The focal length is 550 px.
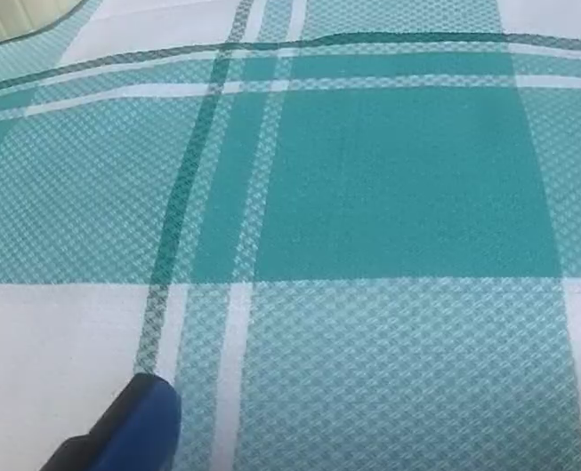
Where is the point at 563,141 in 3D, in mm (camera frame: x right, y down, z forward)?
(77, -27, 140)

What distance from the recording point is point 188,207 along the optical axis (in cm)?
14.9

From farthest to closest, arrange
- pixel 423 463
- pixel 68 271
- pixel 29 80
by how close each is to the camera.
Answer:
pixel 29 80 → pixel 68 271 → pixel 423 463

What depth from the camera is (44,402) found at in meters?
0.123

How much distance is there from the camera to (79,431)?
0.117 metres

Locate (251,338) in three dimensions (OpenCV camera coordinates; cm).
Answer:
(-0.9, 2.3, 12.3)

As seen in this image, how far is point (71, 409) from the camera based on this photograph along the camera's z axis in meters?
0.121

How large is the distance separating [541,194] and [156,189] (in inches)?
4.18

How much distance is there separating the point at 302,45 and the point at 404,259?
0.305 ft

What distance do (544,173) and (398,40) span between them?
0.240 ft

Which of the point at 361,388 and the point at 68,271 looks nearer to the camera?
the point at 361,388

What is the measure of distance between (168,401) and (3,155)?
0.398 ft

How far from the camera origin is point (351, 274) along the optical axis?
12.8 cm

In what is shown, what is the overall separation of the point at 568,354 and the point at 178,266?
96 millimetres

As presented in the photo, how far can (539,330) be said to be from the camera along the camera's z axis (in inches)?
4.36

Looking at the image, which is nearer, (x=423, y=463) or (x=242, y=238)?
(x=423, y=463)

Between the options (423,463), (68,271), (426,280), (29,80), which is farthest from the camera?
(29,80)

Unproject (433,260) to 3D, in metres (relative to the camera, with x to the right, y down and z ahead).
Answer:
(0.034, 0.006, 0.126)

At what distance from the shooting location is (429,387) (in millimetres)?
109

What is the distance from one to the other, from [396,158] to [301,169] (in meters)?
0.026

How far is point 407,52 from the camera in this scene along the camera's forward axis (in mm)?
172

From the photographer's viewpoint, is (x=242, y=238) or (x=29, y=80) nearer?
(x=242, y=238)

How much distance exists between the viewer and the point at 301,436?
0.108 m
